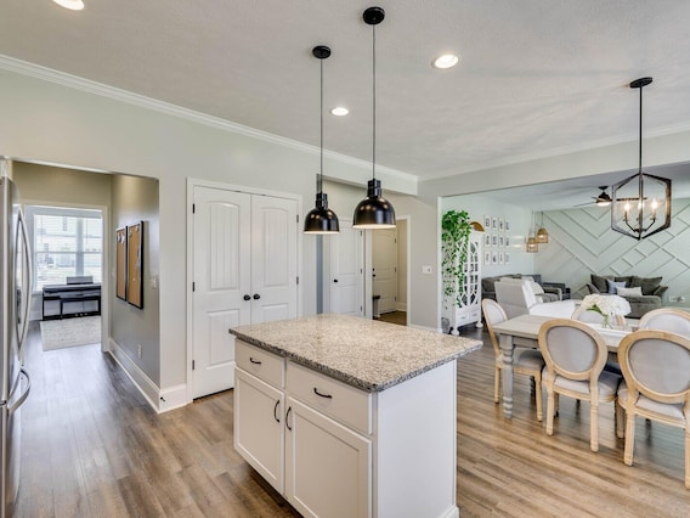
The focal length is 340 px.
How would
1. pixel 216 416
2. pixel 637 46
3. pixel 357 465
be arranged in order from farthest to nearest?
pixel 216 416
pixel 637 46
pixel 357 465

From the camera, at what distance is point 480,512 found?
74.0 inches

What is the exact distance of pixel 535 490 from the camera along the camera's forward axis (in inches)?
81.0

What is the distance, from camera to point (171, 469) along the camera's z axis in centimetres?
222

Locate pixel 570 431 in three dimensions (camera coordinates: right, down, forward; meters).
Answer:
(1.82, 1.39, 2.76)

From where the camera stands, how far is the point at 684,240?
7.75 m

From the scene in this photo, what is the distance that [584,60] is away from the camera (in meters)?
2.34

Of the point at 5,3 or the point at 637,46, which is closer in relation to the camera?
the point at 5,3

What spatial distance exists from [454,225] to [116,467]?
5476mm

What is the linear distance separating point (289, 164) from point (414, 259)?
9.98ft

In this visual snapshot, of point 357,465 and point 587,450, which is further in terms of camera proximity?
point 587,450

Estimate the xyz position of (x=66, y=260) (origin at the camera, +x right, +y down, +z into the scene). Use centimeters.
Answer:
(-700, 4, 825)

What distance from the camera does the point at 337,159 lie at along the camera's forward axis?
4.49 metres

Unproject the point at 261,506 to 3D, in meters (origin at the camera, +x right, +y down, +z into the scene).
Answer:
(-0.48, 1.41, 1.90)

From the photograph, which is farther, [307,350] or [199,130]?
[199,130]

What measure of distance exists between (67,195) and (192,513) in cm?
457

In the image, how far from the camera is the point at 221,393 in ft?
11.2

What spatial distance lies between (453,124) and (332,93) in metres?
1.42

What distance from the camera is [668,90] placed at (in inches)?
109

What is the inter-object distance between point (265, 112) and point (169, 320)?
2138mm

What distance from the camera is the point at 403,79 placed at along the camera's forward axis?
2581mm

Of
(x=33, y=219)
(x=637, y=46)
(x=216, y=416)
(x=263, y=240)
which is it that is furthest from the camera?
(x=33, y=219)

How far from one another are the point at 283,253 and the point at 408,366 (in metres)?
2.66
